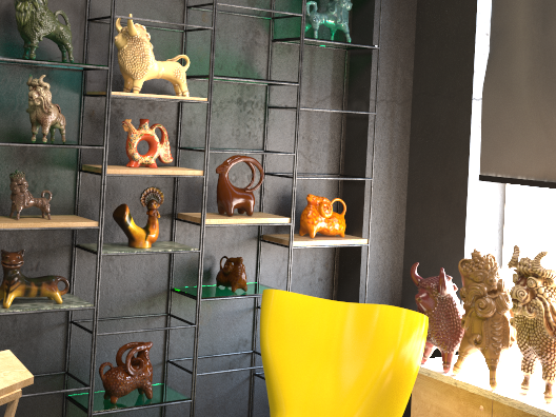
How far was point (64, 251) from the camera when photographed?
13.6 feet

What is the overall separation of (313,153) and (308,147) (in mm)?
45

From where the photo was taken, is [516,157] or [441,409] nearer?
[441,409]

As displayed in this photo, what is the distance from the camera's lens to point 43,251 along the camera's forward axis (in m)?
4.10

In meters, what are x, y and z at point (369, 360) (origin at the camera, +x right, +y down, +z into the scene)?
(0.33, 0.54, 3.43)

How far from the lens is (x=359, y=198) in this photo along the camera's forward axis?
4915 millimetres

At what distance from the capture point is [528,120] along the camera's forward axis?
4358 mm

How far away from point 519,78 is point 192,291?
1843 mm

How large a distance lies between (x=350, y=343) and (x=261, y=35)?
1798mm

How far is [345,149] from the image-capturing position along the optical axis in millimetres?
5003

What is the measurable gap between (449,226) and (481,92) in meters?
0.71

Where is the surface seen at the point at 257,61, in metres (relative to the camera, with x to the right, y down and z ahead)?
(-0.10, -0.74, 4.63)

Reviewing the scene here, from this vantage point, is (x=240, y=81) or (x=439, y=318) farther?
(x=240, y=81)

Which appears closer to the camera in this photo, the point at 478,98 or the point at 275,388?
the point at 275,388

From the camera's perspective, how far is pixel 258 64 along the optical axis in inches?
182

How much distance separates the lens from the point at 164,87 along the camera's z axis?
4345mm

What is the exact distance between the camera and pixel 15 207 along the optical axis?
388cm

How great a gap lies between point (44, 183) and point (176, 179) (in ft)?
2.13

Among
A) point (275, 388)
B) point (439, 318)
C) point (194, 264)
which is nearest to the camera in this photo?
point (275, 388)

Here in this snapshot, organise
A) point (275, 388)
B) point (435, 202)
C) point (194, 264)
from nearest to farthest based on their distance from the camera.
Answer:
point (275, 388) < point (194, 264) < point (435, 202)

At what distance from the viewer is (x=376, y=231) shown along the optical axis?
4952 millimetres

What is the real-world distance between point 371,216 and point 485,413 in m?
1.30

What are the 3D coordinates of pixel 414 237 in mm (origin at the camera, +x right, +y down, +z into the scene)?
(725, 150, 5012)
